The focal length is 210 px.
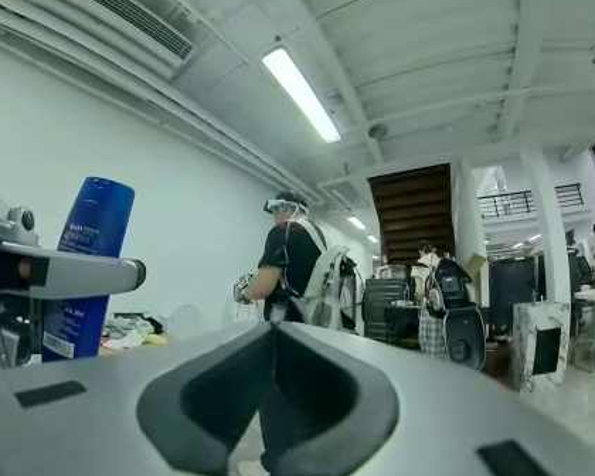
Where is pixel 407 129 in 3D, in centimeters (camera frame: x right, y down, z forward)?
(143.7, -135.2, 241.3)

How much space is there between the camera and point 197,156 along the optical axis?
89.14 inches

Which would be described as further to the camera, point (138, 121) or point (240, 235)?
point (240, 235)

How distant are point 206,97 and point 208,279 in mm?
2071

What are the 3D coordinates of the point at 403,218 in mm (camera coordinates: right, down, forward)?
(2016, -339, 3906)

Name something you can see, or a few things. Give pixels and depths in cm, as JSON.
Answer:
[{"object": "bottle", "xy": [101, 220], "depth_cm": 13.0}]

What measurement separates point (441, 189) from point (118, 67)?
457.5 cm

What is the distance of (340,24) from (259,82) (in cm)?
93.4

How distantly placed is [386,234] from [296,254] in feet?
12.425

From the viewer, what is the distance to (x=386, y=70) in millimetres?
1595

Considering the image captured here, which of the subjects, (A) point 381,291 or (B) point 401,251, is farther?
(B) point 401,251

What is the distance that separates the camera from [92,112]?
4.061ft

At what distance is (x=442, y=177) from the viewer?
3064 millimetres

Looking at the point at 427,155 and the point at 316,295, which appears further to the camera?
the point at 427,155

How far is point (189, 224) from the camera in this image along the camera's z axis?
7.073ft

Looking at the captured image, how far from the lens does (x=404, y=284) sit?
281.0 centimetres

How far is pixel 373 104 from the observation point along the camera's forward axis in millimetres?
2038

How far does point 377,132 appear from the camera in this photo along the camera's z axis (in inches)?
77.41
